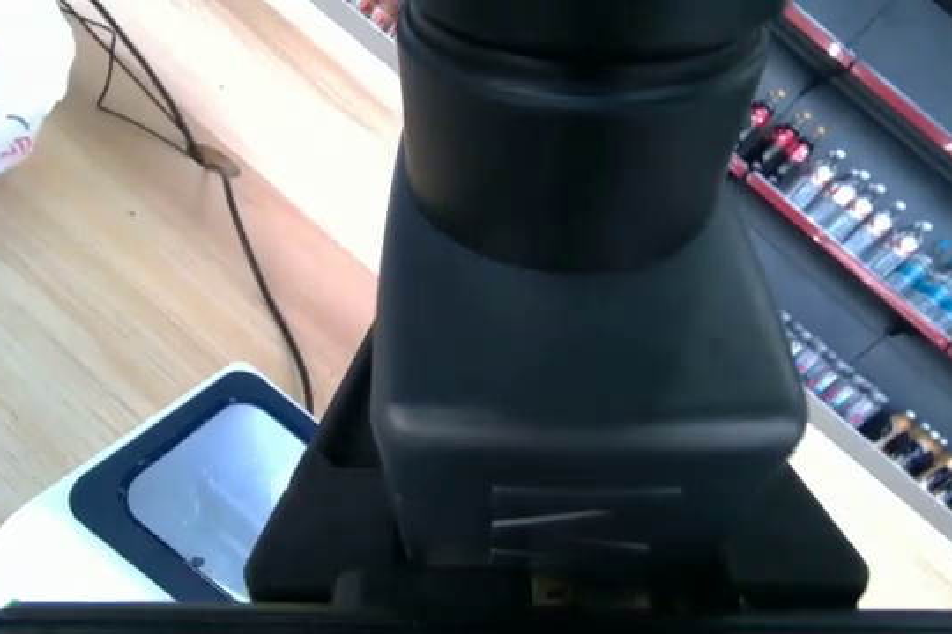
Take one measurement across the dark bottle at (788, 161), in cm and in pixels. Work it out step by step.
Physical span ≈ 20.4 cm
Edges: (767, 177), (821, 138)
Apparent span = √((821 - 767)² + (177 - 138)²) = 67 px
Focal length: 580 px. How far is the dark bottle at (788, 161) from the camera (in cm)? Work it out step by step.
Distance = focal length · physical span / apparent span = 580 · 20.4 / 67 = 176.6 cm
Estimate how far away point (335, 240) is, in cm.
54.7
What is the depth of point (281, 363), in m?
0.382
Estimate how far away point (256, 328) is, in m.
0.391
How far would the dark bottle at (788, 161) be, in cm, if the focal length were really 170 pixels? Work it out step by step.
Distance = focal length · physical span / apparent span = 170 · 20.4 / 67 = 51.8 cm
